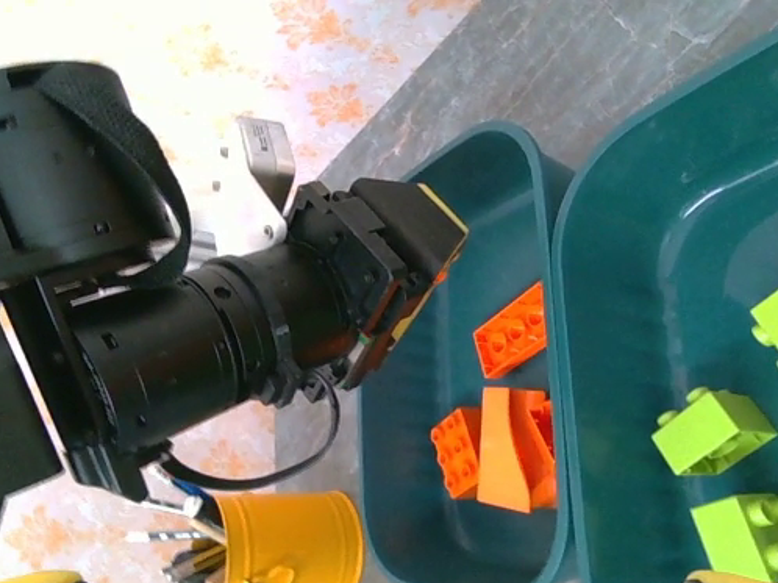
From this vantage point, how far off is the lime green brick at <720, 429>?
roughly 0.233 meters

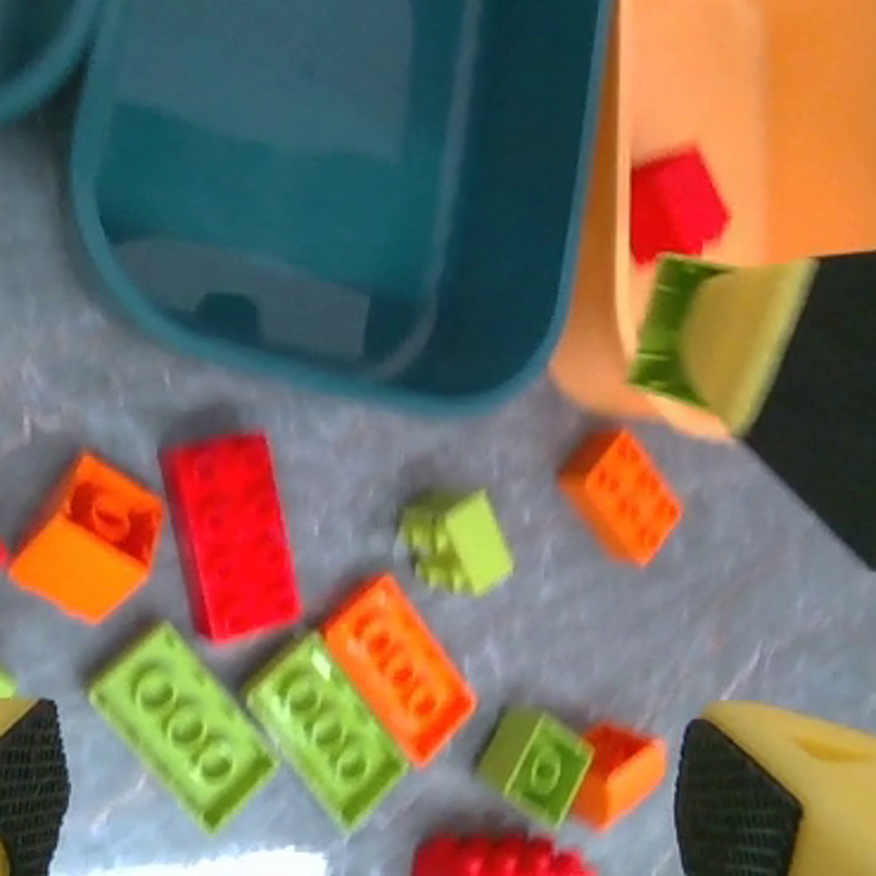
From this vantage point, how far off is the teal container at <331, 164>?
roughly 0.341 meters

